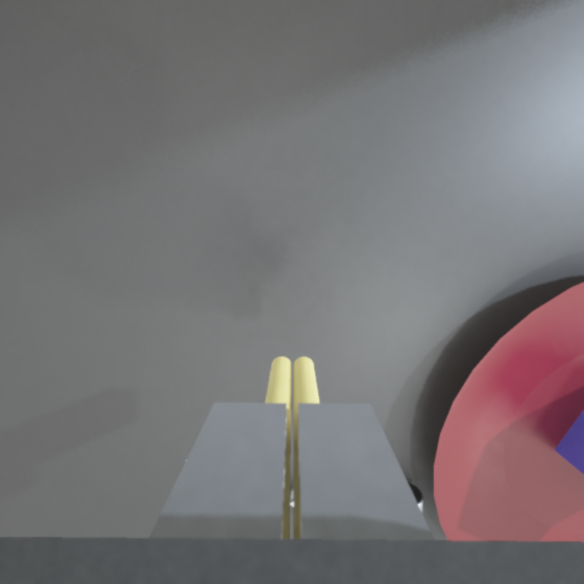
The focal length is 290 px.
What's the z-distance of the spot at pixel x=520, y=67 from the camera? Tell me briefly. About 14.7 cm.
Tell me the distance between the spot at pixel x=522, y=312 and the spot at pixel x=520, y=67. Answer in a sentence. I get 13.2 cm.
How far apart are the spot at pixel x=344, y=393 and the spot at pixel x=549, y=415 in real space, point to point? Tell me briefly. Estimated: 13.0 cm.
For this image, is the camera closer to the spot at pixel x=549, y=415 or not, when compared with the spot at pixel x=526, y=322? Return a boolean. false
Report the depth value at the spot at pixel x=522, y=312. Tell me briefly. About 17.4 cm from the camera.
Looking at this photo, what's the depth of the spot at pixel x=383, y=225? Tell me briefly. About 16.4 cm.
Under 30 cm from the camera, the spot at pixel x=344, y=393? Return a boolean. true
